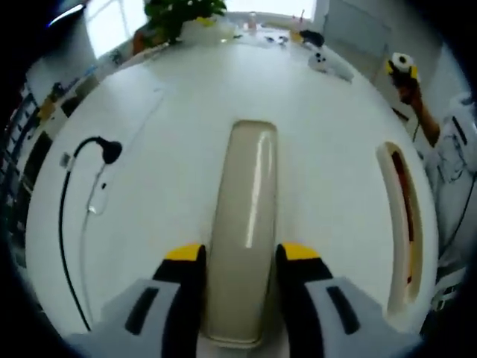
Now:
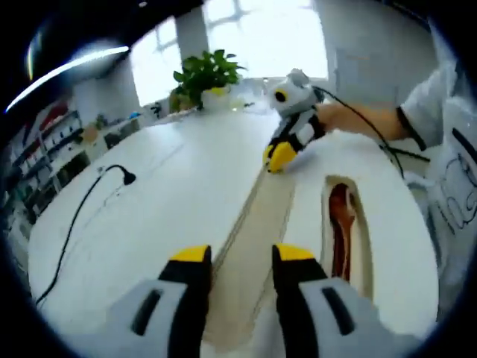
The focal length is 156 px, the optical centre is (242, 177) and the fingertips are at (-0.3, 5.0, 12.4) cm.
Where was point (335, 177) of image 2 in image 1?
[390, 143]
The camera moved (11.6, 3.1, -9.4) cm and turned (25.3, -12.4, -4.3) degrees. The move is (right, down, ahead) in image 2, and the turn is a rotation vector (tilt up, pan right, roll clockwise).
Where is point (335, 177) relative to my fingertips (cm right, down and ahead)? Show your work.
In image 1: (390, 143)
Lens distortion: too large to triangulate
Estimated depth ≈ 19.4 cm
Right of the camera ≈ 13.2 cm
Down from the camera ≈ 0.0 cm
Offset = (right, down, depth) − fingertips = (13.2, 0.0, 19.4) − (-0.3, 5.0, 12.4) = (13.5, -5.0, 7.0) cm
Between the fingers? no
